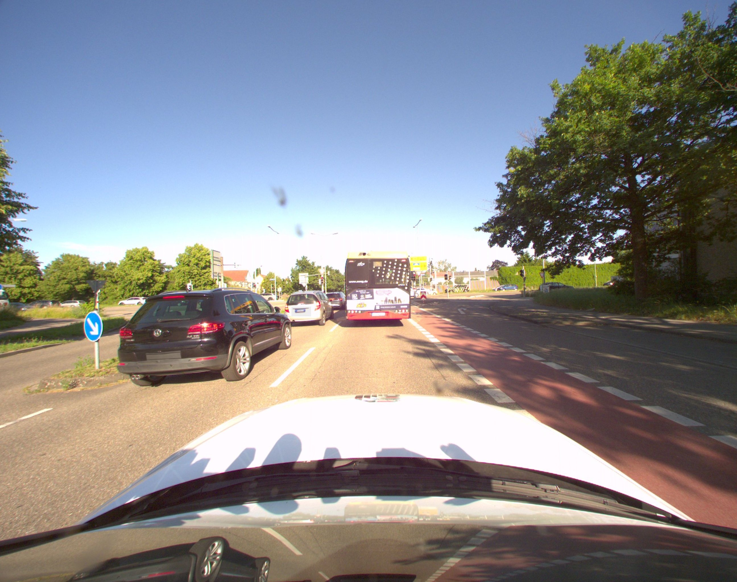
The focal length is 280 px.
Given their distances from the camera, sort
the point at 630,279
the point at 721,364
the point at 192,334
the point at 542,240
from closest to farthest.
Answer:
the point at 192,334 < the point at 721,364 < the point at 630,279 < the point at 542,240

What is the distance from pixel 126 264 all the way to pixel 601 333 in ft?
248

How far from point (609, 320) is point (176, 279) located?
66.0 metres

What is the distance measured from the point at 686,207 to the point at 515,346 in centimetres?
1741

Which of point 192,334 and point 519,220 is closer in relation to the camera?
point 192,334

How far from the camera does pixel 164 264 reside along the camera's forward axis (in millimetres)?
69388

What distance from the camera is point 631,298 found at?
13.3m

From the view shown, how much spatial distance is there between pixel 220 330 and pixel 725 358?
9680mm

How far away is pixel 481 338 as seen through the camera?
843cm

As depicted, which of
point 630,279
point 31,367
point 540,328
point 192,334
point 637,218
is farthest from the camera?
point 630,279

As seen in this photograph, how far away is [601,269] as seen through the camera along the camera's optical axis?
68.5m

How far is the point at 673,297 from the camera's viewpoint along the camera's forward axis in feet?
40.7

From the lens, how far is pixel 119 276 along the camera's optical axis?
54874mm

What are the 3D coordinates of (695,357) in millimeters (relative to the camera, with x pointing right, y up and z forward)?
(6691, -1407, 5729)

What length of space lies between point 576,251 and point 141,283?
73.8m

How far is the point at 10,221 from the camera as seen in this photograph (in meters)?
8.57

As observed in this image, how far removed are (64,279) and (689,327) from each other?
8354cm

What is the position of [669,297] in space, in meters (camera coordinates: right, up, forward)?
(13.32, -0.34, 12.40)

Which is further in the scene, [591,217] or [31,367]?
[591,217]

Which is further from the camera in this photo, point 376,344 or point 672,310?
point 672,310

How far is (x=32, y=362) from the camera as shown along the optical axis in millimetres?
7730

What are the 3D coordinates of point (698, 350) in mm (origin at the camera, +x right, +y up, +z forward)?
(7271, -1359, 6174)

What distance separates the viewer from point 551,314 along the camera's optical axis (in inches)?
504
